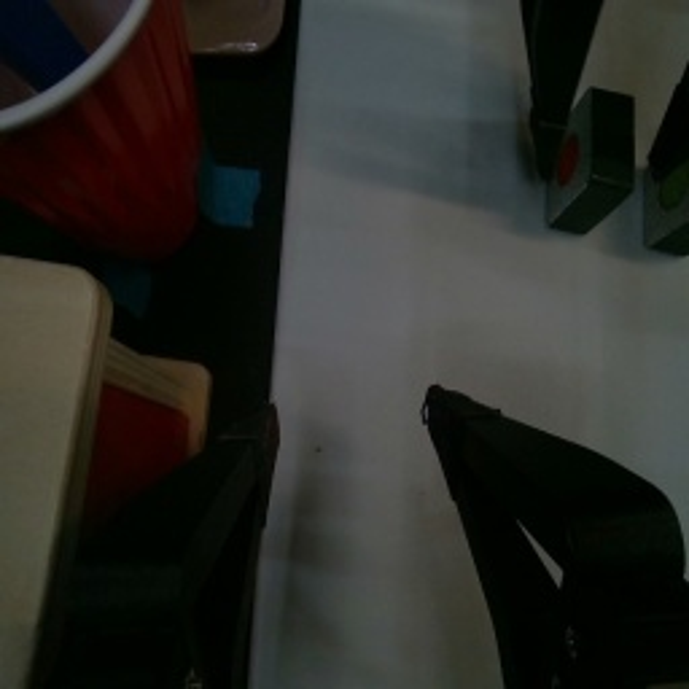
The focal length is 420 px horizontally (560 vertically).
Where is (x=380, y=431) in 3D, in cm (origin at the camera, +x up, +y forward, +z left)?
(-2.9, 18.5, -1.5)

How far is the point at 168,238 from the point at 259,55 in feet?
0.289

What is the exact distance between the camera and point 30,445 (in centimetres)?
8.4

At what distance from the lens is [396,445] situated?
18.4 cm

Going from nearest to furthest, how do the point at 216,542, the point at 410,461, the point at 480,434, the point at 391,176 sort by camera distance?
the point at 216,542 → the point at 480,434 → the point at 410,461 → the point at 391,176

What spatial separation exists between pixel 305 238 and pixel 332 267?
1.7 cm

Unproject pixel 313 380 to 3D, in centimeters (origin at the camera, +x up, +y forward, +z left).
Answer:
(-1.2, 18.8, 1.5)

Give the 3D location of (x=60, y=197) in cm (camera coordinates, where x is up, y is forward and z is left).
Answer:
(3.2, 11.9, 8.3)

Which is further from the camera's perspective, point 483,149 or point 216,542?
point 483,149

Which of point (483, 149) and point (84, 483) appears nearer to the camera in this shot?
point (84, 483)

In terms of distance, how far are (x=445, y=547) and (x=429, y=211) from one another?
11.8cm

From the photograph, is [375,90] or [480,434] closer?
[480,434]

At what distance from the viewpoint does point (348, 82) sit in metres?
0.217

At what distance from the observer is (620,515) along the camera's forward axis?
0.072 metres

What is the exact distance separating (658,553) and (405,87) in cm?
19.6

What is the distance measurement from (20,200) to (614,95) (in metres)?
0.225

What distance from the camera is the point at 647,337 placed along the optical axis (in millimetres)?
195

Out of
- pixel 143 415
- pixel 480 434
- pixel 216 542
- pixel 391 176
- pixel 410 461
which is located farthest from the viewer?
pixel 391 176

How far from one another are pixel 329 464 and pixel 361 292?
6.1 cm

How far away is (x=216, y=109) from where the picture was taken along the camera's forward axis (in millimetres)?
211

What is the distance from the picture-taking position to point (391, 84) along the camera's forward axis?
217 mm

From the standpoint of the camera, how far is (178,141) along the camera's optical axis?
0.146 m

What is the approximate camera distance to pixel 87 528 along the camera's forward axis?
98 millimetres
